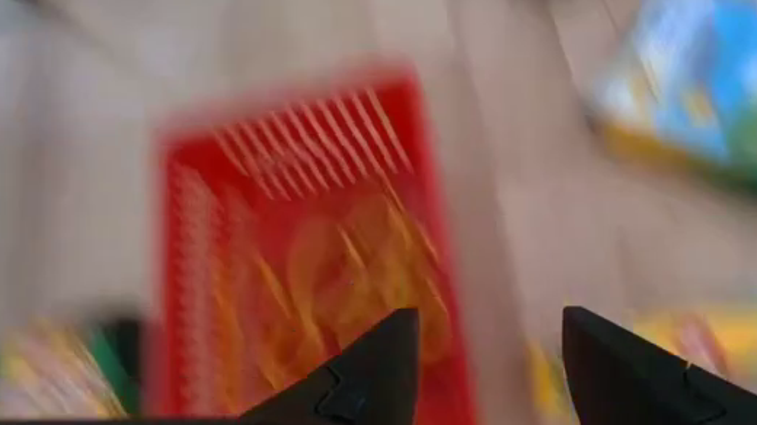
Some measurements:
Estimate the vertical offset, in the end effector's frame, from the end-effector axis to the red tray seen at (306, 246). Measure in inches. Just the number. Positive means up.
-0.9
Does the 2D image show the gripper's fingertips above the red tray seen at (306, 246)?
no
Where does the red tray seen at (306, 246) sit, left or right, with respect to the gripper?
left
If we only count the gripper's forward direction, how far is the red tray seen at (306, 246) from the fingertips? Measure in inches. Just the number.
4.7
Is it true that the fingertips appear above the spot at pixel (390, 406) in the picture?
yes
